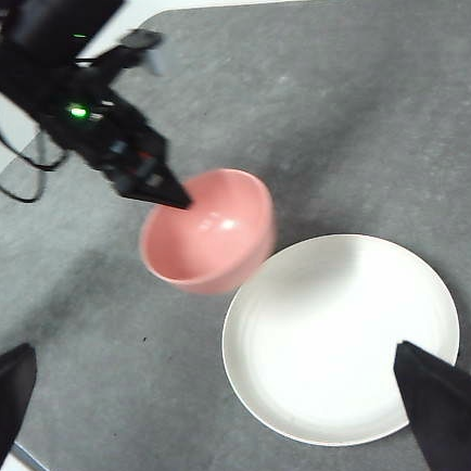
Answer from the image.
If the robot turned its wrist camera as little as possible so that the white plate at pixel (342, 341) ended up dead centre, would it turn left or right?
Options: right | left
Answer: right
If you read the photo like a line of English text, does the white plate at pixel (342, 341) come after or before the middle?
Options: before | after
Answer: after
